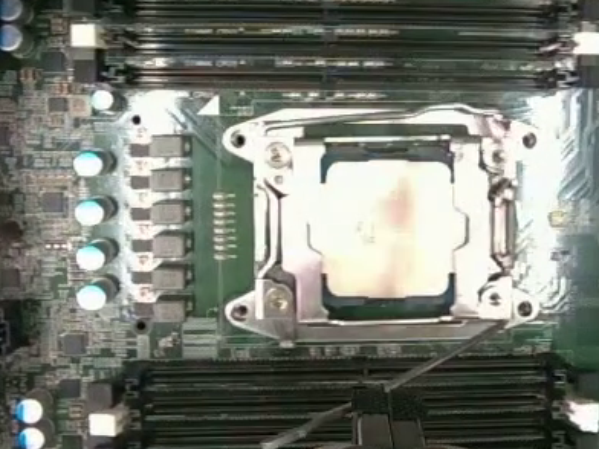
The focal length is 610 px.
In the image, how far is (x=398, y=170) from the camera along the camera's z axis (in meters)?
0.189

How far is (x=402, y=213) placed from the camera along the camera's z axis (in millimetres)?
191

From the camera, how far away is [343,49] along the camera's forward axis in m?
0.190

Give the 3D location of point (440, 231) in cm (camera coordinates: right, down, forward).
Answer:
(4.5, 0.2, 19.2)

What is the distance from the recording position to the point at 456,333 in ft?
0.665

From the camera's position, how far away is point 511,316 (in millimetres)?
200

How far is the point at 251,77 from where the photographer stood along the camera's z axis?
0.634ft

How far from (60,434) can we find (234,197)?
98mm

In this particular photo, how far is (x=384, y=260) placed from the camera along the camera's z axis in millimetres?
193

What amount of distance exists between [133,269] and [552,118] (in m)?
0.147

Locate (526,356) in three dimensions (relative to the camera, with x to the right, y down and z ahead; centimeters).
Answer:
(7.8, 4.5, 20.4)

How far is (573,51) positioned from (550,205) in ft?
0.170

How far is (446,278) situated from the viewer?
7.64 inches

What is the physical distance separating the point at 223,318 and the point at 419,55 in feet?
0.353

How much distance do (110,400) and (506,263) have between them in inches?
5.14

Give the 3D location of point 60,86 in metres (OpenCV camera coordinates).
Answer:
(-0.076, -0.044, 0.195)

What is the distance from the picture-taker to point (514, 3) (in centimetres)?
18.6

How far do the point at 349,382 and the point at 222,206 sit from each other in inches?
2.80
